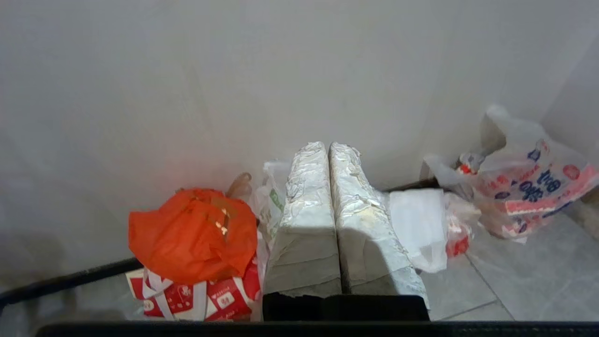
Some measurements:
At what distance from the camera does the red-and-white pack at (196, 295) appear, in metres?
0.591 metres
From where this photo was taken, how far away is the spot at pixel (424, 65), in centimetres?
65.3 centimetres
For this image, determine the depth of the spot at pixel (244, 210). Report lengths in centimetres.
65.6 centimetres
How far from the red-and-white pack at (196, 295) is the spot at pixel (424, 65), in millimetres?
672 millimetres
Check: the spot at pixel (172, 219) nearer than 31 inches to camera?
Yes
